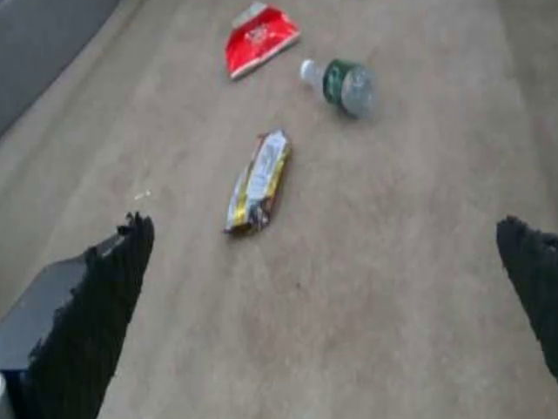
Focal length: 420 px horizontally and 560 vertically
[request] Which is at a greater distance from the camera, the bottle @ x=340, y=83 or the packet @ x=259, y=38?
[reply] The packet.
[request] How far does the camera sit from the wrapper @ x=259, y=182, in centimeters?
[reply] Approximately 63.5 cm.
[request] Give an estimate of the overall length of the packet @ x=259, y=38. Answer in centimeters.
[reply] Approximately 15.0 cm.
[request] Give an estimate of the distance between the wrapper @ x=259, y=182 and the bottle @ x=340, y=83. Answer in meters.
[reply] Approximately 0.179 m.
